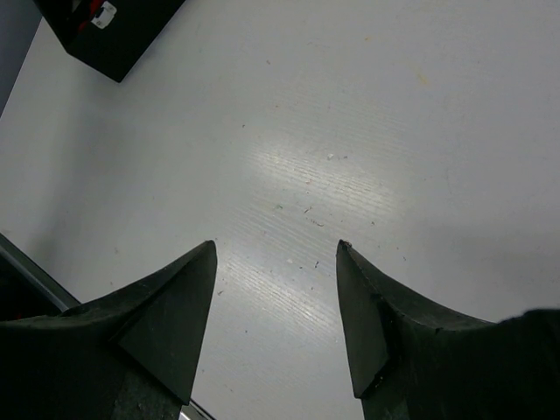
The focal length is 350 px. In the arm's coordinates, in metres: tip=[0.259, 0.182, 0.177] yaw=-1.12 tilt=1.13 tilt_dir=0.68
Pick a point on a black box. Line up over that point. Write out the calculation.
Black box: at (108, 34)
Where the gripper would land: (366, 265)
Offset right in the picture: about -0.290 m
Offset up in the picture: about 0.280 m
Picture right, in the arm's axes = (cos(yaw), sin(yaw)) = (cos(-1.12), sin(-1.12)) = (0.436, -0.900)
Picture up, in the arm's axes = (-sin(yaw), cos(yaw)) = (0.900, 0.436)
Move = offset right * picture right + offset up * picture up = -0.290 * (0.436, -0.900) + 0.280 * (0.900, 0.436) = (0.126, 0.383) m
New position = tip + move = (0.259, 0.182) + (0.126, 0.383) = (0.385, 0.565) m
Length of the move = sqrt(0.126^2 + 0.383^2) = 0.403 m
Lined up before moving (within 0.02 m)? 0.403 >= 0.02, so no
